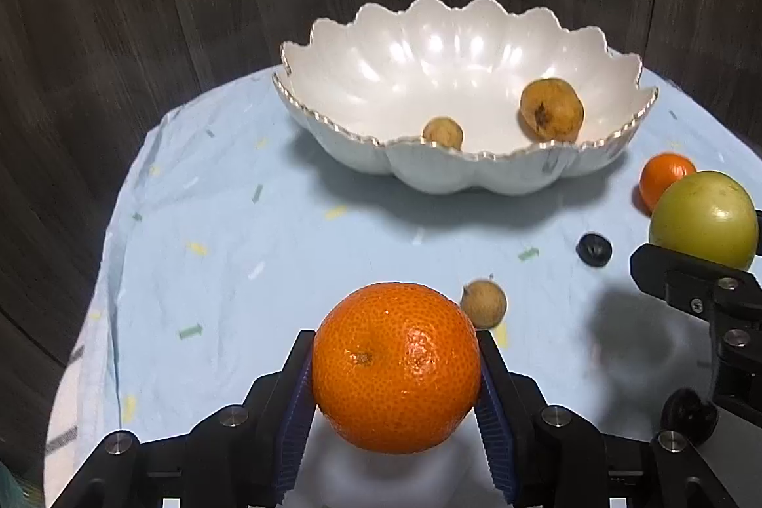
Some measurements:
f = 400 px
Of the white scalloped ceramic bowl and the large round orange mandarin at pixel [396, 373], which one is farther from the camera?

the white scalloped ceramic bowl

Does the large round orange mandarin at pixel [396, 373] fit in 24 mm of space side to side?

no

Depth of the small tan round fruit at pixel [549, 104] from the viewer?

257 mm

